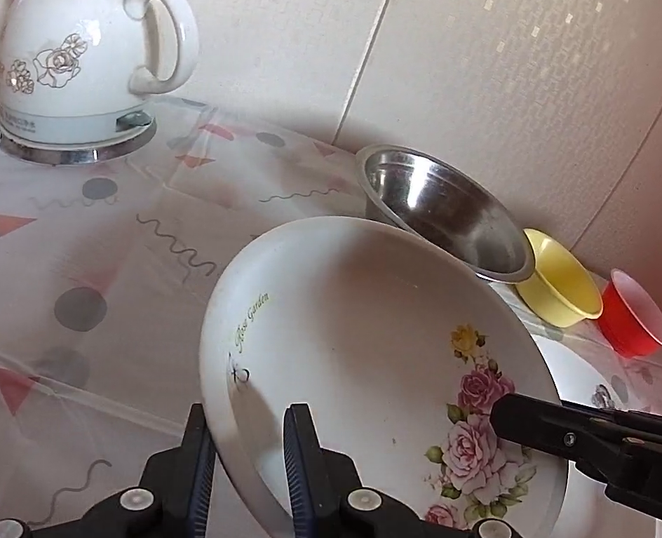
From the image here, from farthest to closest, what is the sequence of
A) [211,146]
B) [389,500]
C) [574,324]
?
[574,324]
[211,146]
[389,500]

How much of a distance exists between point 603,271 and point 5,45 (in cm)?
80.8

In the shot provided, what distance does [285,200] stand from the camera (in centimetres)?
35.6

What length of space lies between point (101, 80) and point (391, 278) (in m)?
0.25

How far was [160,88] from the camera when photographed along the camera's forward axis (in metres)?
0.29

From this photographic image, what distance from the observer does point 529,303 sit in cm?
38.2

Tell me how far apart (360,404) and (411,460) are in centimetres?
2.9

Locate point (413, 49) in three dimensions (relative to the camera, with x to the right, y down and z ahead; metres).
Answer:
(0.096, -0.230, 0.409)

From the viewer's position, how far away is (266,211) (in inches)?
13.16

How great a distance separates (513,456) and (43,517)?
19.6cm

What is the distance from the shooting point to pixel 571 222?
553mm

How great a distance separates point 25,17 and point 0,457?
299mm

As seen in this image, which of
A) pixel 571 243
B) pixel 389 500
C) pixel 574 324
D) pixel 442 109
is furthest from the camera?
pixel 571 243

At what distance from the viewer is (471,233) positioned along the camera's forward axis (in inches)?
16.04

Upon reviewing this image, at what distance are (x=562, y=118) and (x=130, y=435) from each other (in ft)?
1.77

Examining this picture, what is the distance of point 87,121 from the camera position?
0.28 meters

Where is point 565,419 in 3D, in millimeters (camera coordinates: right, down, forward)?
(91, 53, 138)

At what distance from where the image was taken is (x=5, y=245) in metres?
0.21

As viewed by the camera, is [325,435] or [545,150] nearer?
[325,435]

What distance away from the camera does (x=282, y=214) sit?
1.114ft

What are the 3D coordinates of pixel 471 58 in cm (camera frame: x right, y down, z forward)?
(16.1, -22.7, 41.3)

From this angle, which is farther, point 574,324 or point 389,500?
point 574,324

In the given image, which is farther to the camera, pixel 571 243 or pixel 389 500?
pixel 571 243
